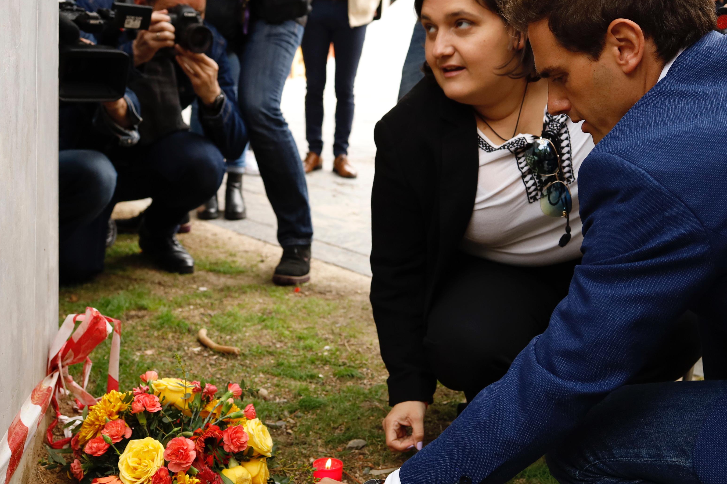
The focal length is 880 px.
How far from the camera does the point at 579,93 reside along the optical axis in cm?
156

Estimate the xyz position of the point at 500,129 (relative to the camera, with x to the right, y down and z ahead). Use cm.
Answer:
(36, -30, 232)

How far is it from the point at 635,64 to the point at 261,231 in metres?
3.40

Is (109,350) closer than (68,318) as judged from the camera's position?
No

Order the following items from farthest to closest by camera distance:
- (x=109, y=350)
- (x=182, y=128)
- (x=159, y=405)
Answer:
(x=182, y=128)
(x=109, y=350)
(x=159, y=405)

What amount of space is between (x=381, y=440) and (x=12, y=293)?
3.78 ft

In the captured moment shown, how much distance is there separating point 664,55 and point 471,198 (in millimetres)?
812

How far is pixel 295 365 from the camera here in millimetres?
2980

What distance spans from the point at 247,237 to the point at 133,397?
256 cm

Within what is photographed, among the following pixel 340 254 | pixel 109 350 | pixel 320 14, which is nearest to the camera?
pixel 109 350

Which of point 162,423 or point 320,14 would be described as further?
point 320,14

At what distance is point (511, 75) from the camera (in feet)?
7.35

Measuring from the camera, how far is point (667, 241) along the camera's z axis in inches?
52.0

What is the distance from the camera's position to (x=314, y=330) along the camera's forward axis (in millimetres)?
3323

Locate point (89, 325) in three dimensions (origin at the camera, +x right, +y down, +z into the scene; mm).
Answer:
(-709, 217, 2270)

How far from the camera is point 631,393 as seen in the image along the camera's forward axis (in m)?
1.70

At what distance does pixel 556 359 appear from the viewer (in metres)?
1.46

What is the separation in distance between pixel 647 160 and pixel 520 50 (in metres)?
0.99

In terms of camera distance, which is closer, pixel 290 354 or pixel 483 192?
pixel 483 192

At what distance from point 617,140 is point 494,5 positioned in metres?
0.92

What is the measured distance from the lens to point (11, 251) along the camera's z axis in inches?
68.7

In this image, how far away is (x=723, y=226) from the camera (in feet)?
4.32

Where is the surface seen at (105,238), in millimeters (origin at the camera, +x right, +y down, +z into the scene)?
(-1087, -13, 3689)
